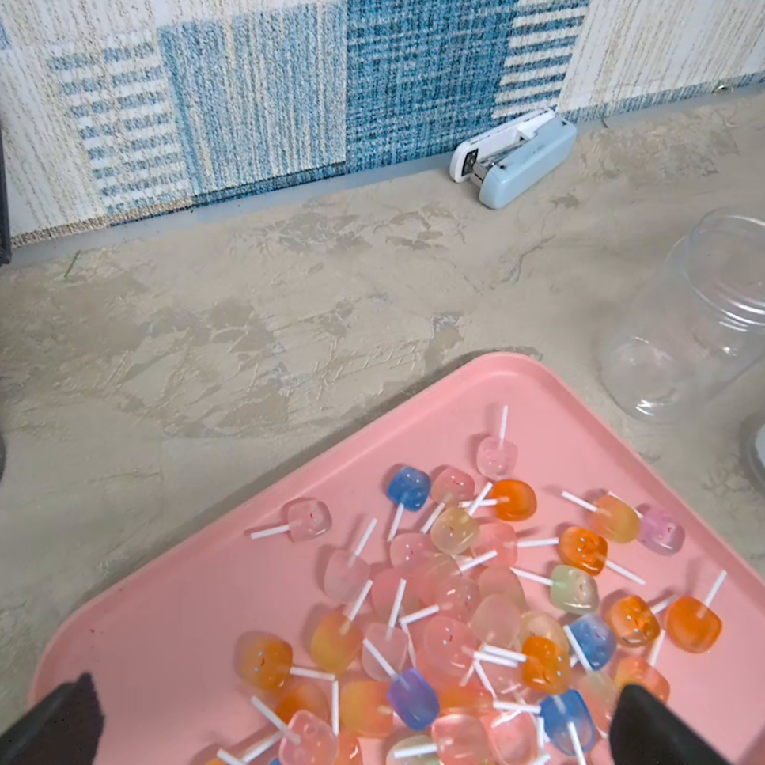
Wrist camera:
Q1. How far away is the pink tray located at (155, 609) from the hand's fingertips (cm)? Tell me briefly.
A1. My estimate: 18.3cm.

Q2. Are my finger tips less than 8cm off from the candies located at (441, 650)? (Y/N)
A2. N

